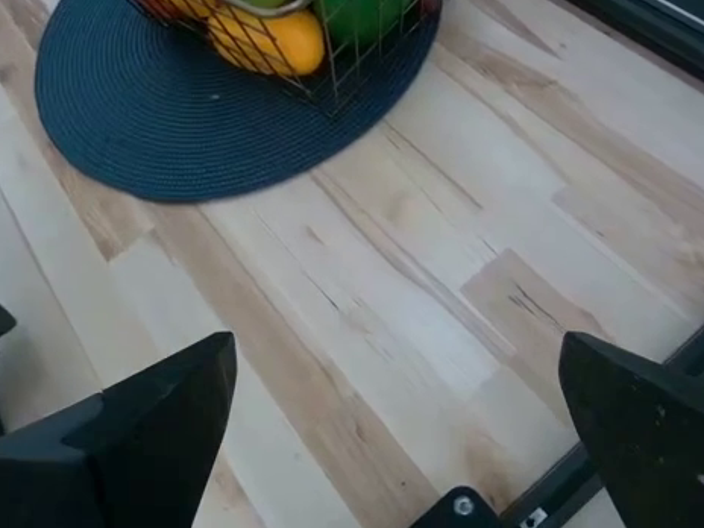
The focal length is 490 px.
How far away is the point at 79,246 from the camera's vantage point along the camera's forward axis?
37.1cm

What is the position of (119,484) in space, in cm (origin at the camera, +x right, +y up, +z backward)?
(-3.1, -3.0, -6.5)

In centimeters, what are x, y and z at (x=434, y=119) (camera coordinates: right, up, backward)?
(5.9, 10.4, -35.7)

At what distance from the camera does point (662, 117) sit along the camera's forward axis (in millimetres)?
324

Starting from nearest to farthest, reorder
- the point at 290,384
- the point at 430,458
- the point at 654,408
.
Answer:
the point at 654,408 → the point at 430,458 → the point at 290,384

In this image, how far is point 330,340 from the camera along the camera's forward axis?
305mm

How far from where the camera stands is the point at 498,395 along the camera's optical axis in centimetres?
27.3

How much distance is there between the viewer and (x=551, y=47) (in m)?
0.364

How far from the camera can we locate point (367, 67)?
0.385 m

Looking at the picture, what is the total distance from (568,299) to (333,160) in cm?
18.4

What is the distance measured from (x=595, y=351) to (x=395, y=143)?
0.282m

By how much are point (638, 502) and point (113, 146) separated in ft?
1.398

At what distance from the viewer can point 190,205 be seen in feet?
1.205

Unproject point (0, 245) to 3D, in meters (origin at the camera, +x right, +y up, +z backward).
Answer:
(-0.275, 0.015, -0.387)

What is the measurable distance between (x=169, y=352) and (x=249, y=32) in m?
0.223

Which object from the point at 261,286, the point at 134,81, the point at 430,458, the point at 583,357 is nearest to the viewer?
the point at 583,357

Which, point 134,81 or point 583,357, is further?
point 134,81

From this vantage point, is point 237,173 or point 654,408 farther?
point 237,173

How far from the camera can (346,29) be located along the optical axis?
35.4 cm

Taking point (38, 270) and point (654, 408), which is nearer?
point (654, 408)

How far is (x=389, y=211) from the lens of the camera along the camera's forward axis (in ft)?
1.094

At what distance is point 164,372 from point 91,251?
326 millimetres

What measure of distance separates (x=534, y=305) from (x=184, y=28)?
37.1 centimetres
